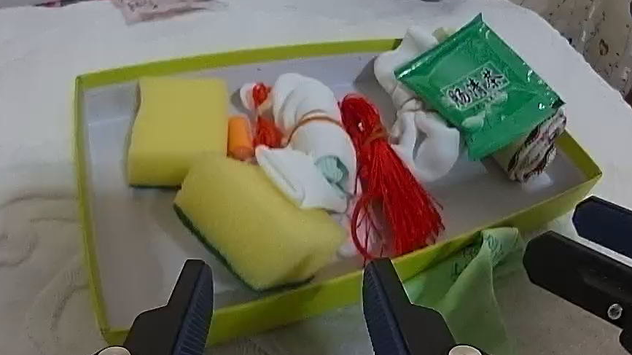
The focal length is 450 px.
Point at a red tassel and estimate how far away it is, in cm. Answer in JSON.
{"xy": [393, 200], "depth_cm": 20.6}
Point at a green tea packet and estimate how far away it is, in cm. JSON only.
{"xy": [470, 79], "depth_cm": 24.4}
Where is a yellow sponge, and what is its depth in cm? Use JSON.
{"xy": [178, 125], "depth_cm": 21.0}
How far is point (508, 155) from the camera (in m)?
0.241
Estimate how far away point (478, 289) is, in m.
0.169
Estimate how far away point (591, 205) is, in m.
0.158
